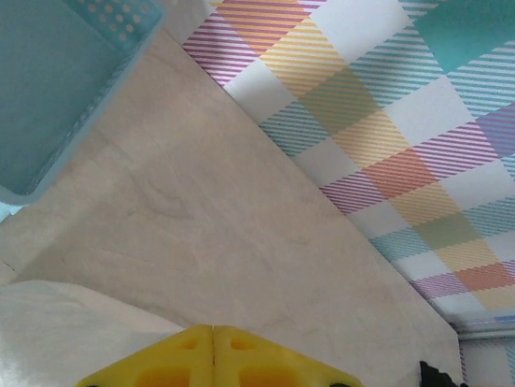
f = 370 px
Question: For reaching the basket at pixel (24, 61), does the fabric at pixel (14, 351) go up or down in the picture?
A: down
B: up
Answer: B

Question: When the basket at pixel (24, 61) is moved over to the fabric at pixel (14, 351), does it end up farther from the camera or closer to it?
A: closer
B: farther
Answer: A

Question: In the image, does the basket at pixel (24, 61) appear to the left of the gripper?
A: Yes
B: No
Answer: A

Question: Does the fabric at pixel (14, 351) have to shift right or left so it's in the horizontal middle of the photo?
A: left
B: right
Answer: B

